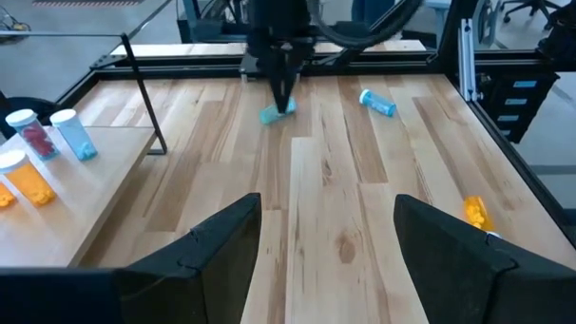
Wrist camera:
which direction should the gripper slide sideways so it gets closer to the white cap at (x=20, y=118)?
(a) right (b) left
b
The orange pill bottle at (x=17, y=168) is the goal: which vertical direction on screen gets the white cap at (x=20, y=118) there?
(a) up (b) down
b
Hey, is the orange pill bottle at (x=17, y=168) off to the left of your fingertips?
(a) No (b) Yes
b
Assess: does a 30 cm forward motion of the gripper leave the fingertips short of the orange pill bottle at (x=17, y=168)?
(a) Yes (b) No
b
